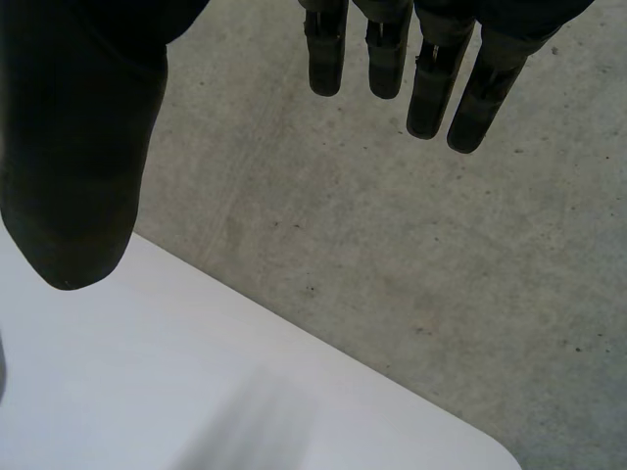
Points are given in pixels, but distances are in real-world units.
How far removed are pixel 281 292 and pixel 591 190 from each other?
0.528 m

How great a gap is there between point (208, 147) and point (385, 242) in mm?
361

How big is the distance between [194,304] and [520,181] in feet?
1.831

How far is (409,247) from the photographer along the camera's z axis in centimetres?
65.2

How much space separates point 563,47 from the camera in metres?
0.564

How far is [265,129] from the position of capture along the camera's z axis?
0.677 m

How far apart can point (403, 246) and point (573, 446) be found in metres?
0.441

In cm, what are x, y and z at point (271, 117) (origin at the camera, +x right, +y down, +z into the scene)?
(-6.6, -20.0, 67.1)

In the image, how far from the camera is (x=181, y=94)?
0.701m

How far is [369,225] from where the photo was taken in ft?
2.167

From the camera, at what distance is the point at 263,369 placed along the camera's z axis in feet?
1.900

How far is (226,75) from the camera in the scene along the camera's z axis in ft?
2.224

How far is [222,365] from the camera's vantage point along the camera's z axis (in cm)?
55.1

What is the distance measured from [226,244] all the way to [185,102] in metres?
0.270

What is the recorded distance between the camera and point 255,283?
28.41 inches

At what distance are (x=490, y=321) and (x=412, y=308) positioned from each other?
0.127 m

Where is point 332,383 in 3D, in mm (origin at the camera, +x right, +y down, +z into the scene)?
(36, 244, 619)

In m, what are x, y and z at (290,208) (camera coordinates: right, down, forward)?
(-0.035, -0.042, 0.687)
